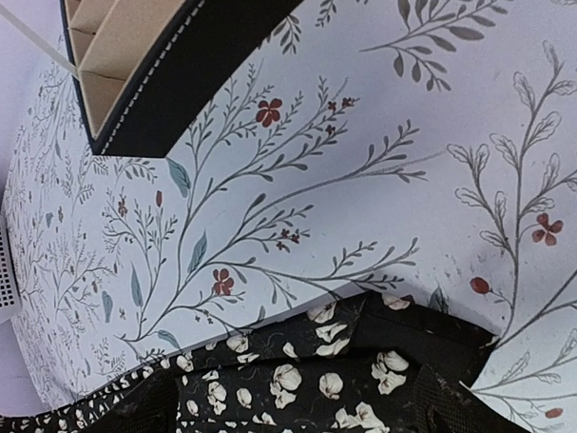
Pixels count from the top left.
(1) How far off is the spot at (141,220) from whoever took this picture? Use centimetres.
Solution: 20.3 centimetres
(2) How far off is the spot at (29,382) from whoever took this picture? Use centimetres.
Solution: 58.2 centimetres
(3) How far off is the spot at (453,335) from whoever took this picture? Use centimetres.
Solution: 10.6 centimetres
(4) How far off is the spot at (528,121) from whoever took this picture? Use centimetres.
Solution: 9.0 centimetres
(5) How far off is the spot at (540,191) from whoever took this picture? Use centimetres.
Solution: 9.1 centimetres
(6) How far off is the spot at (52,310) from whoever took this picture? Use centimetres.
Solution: 34.2 centimetres
